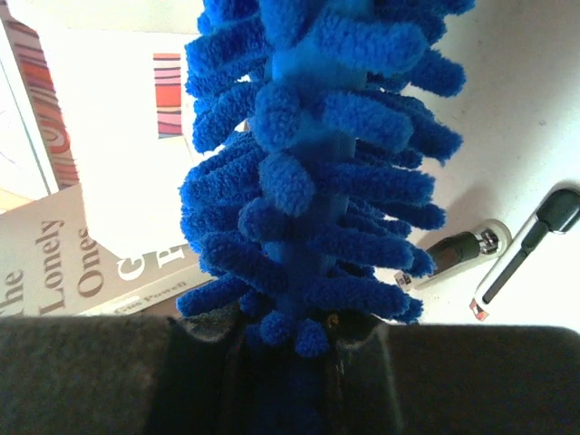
Along the camera's viewing axis, the point at (285,91) is 7.7 cm out.
From where the picture was taken, the point at (81,156) is about 36.2 cm away.
Between the point at (222,24) and the point at (140,73), the nearer to the camera turns out to be the point at (222,24).
The vector from the point at (222,24) to the point at (140,73) has a length of 29.5 cm.
The distance separating the point at (285,91) and the point at (84,94) is roughly 32.4 cm.
